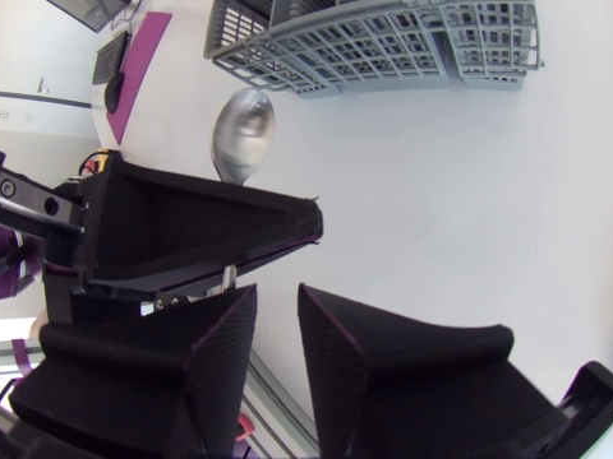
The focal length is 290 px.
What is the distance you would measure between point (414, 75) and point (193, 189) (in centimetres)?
16.1

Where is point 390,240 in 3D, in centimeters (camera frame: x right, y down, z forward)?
(6.7, 0.9, 22.7)

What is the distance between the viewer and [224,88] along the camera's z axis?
0.343 meters

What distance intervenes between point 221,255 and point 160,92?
1.721 feet

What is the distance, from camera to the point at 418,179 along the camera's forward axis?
21.1 cm

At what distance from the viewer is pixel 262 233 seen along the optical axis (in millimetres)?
90

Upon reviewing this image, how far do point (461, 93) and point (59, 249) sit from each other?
26.4 cm

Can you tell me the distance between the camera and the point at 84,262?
0.081m

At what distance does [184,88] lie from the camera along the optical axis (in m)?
0.404

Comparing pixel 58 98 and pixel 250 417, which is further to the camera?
pixel 58 98

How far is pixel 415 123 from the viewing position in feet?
0.687

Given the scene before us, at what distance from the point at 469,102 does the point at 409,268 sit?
0.453ft

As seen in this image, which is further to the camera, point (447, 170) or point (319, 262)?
point (319, 262)

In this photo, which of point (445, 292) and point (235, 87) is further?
point (235, 87)

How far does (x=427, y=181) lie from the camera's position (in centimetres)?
20.7

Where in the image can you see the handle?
(230, 276)

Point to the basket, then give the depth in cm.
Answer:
(396, 46), 14.6 cm

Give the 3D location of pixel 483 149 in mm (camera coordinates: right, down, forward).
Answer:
(132, -56, 180)

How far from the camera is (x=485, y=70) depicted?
13.1 cm
